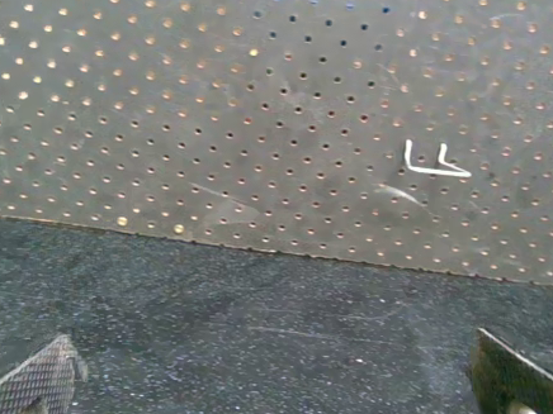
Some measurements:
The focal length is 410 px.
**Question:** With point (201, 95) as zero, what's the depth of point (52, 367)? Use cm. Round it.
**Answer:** -24

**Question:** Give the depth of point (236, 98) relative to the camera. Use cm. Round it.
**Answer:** 32

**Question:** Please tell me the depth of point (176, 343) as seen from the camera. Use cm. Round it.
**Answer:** 28

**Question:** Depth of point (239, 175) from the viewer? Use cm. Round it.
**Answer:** 35

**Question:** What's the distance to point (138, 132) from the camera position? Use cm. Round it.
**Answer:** 33

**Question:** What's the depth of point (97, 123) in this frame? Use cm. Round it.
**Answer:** 33

